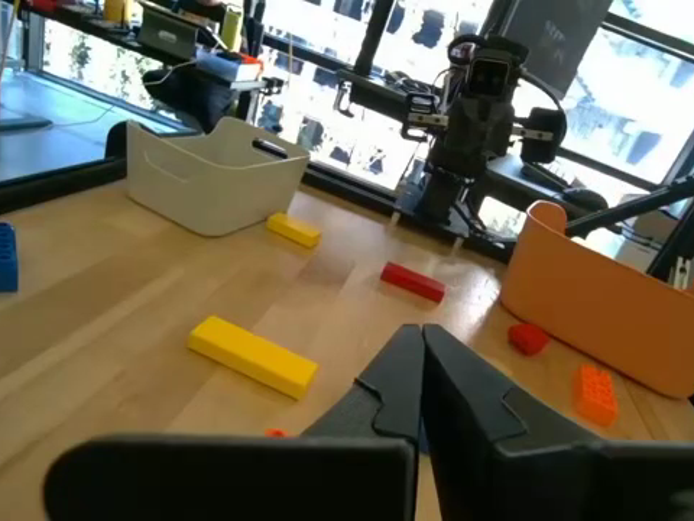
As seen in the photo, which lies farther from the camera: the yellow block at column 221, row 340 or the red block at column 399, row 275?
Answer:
the red block
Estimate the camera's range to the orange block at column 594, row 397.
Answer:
45 centimeters
